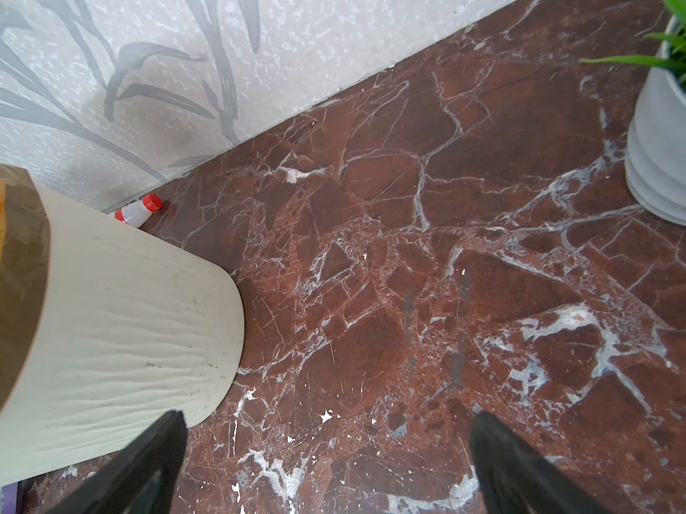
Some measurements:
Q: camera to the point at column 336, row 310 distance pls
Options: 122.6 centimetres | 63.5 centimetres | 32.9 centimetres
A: 32.9 centimetres
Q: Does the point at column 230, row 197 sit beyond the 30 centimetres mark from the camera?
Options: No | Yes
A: Yes
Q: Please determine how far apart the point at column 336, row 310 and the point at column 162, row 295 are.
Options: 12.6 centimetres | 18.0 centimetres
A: 18.0 centimetres
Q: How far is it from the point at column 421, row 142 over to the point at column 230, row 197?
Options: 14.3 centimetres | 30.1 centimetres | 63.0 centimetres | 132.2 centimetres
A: 30.1 centimetres
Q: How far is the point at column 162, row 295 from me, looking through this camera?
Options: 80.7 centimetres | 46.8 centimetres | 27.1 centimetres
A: 27.1 centimetres
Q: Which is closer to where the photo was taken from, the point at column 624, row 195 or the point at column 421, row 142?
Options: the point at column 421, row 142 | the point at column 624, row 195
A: the point at column 624, row 195
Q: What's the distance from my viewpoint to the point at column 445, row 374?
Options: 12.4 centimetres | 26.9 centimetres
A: 26.9 centimetres
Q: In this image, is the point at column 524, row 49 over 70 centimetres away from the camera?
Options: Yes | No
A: No
